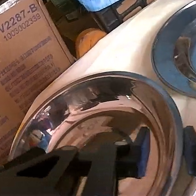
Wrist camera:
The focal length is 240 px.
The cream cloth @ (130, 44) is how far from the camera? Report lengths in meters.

0.265

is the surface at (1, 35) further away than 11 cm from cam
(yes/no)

Yes.

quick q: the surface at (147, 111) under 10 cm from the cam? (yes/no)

No.

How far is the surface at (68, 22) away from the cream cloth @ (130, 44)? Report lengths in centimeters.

9.4

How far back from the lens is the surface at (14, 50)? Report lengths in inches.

10.8

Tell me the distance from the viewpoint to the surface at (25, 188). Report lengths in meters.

0.068

